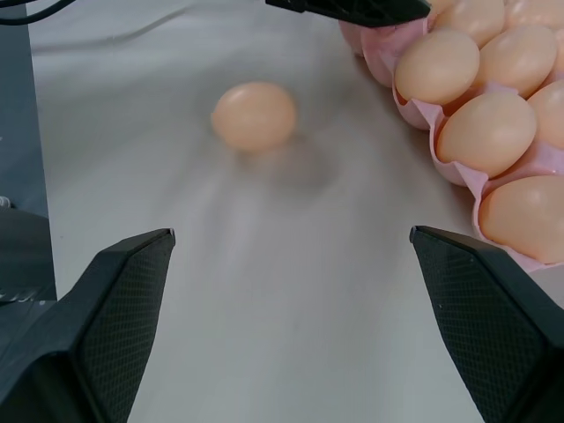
[request] Say the depth of pixel [470, 80]. Report lengths in inches. Number only.
[reply] 7.7
[request] Along the viewing direction, how far away is pixel [362, 156] in inches? Number only.
[reply] 8.7
[request] camera to pixel [451, 336] distance pls
Report lengths in inches. Number only.
[reply] 3.2
[request] At what distance from the camera does pixel [287, 211] appear in inches? Number only.
[reply] 7.8
[request] From the camera's point of view, is pixel [355, 103] more than 20 inches away? Answer yes or no.
[reply] no
[request] Tell me the distance between the camera and pixel [107, 366]. Report lengths in inches. Number only.
[reply] 2.4
[request] Please verify whether the lens is less than 3 inches from pixel [111, 360]. Answer yes or no.
[reply] yes
[request] How far is pixel [470, 80] away from pixel [107, 366] in inches? Number only.
[reply] 8.6
